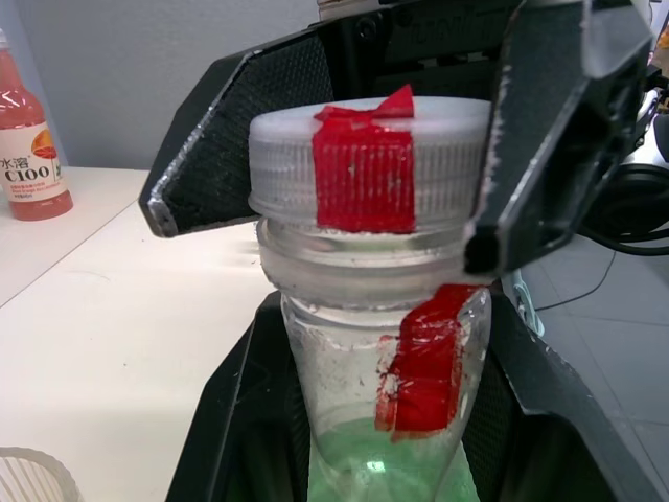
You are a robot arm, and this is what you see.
Say which is more distant from the camera: point (17, 407) or point (387, 84).
Point (17, 407)

What depth does the camera see point (146, 35) at?
61.9 cm

Would you say point (431, 82) or point (236, 150) is farther from the camera?
Point (431, 82)

Find the distance between point (309, 365) and the camera.
6.2 cm

Is point (277, 274) more distant from the camera than 7.7 cm? Reply YES or NO.
NO

Between point (17, 407) and point (236, 150), what's the distance?
28.5 cm

